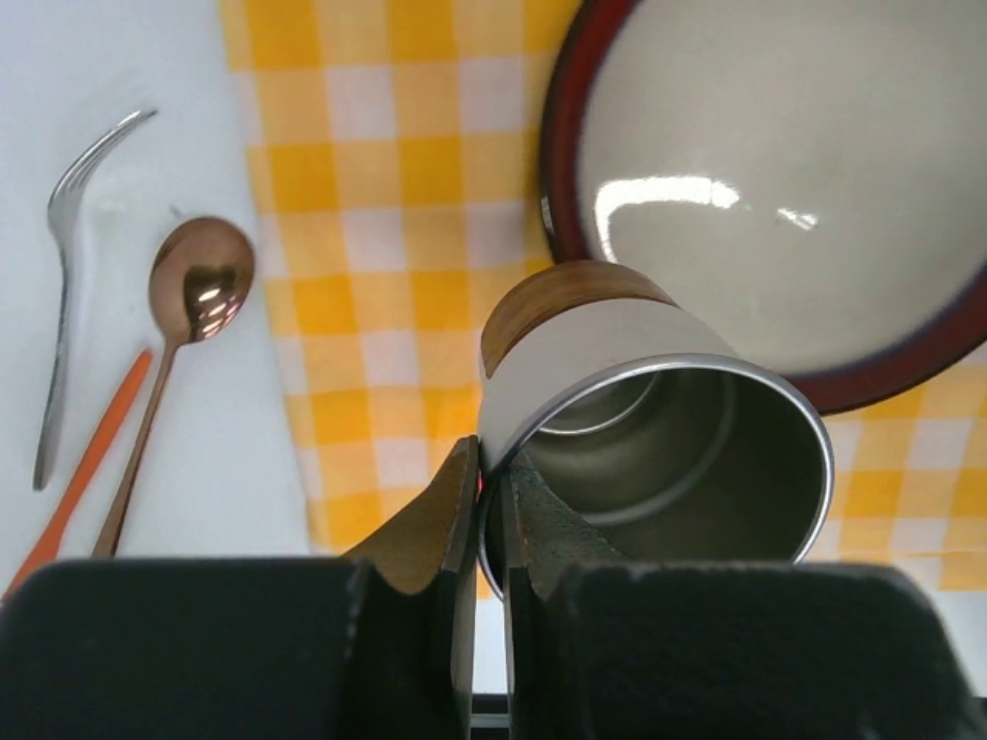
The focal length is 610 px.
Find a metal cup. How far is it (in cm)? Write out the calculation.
Position in the image: (602, 355)
Edge pixels: (480, 432), (805, 400)
Size in pixels = √((805 − 480)² + (432 − 400)²) = 327 px
Actual size ≈ 6.7 cm
Depth = focal length × actual size / size in pixels = 610 × 6.7 / 327 = 12.5 cm
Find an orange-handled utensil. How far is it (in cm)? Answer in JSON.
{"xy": [93, 464], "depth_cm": 29.5}
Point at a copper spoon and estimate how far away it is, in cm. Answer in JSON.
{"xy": [205, 284], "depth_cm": 25.8}
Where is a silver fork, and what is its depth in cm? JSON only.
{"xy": [60, 309], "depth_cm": 26.8}
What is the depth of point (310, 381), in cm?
27.1
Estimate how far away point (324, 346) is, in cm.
26.5
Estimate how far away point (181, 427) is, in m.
0.287
